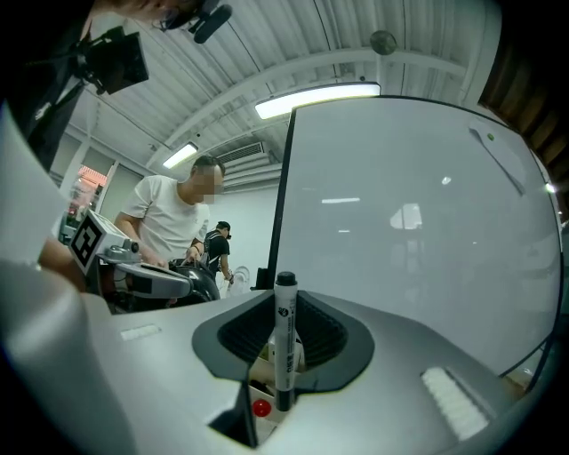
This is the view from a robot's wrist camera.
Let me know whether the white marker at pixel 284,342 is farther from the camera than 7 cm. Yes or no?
yes

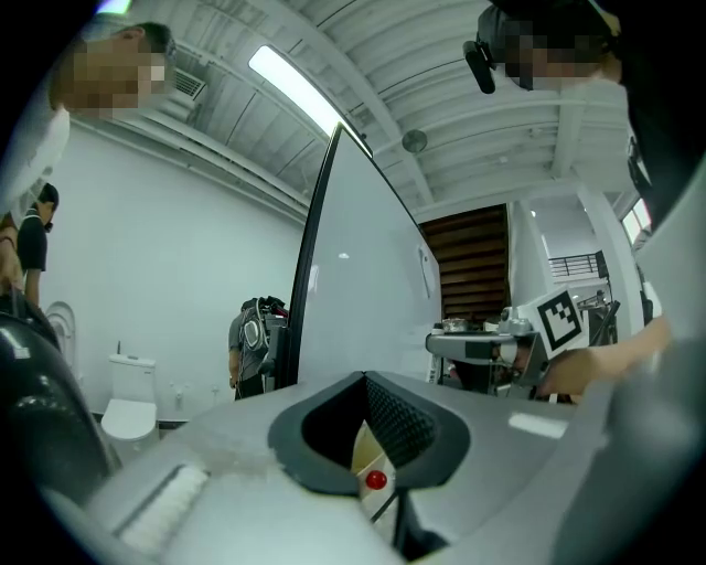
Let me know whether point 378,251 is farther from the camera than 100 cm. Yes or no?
no

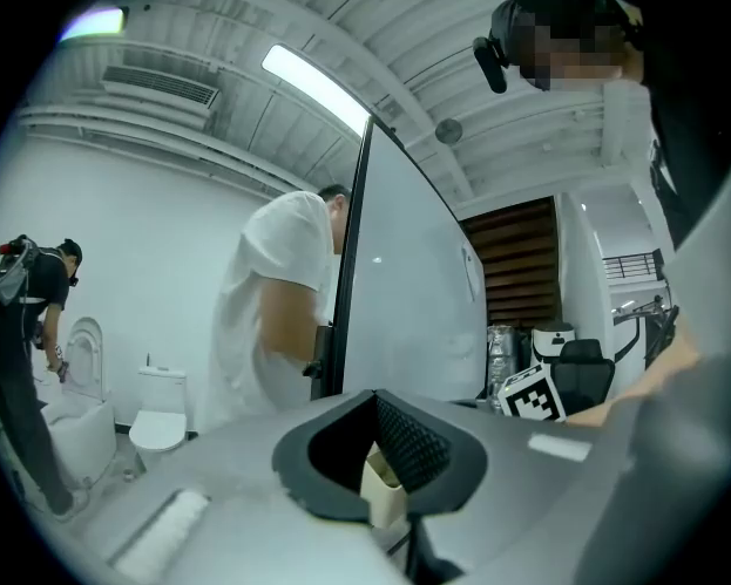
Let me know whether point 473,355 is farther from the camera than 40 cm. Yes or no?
yes

